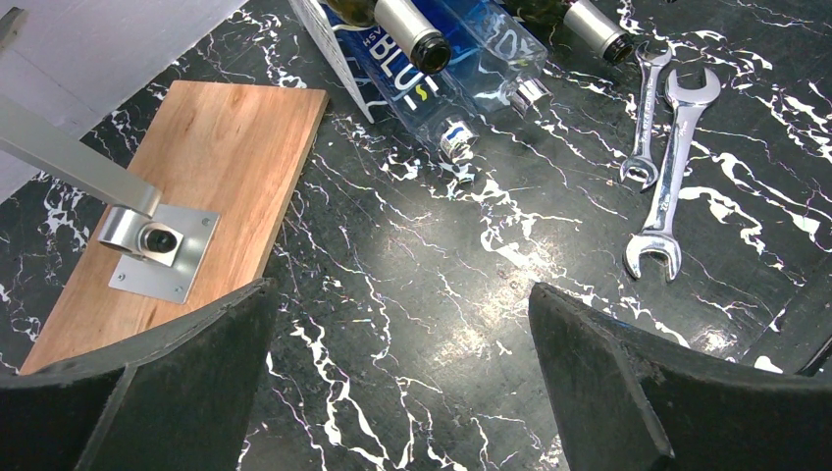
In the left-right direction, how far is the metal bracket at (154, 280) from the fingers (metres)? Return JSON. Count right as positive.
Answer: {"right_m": -0.258}
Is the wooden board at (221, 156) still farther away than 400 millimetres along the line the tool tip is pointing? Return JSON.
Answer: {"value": false}
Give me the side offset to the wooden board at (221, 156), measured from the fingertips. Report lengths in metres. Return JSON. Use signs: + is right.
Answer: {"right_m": -0.210}
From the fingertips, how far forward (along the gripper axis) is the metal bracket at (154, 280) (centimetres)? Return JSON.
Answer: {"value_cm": 16.2}
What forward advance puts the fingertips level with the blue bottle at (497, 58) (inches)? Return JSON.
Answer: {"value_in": 11.7}
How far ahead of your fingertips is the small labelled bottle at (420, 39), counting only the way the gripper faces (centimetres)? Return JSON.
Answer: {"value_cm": 21.3}
